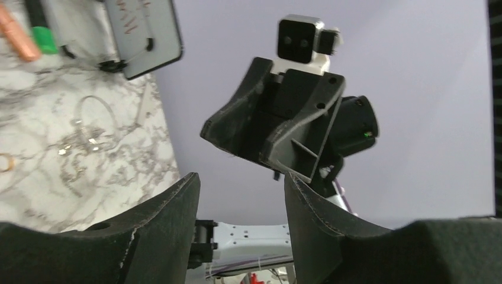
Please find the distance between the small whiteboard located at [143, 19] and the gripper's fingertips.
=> Roughly 43.6 centimetres.
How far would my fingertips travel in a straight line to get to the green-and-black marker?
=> The green-and-black marker is 41.0 centimetres away.
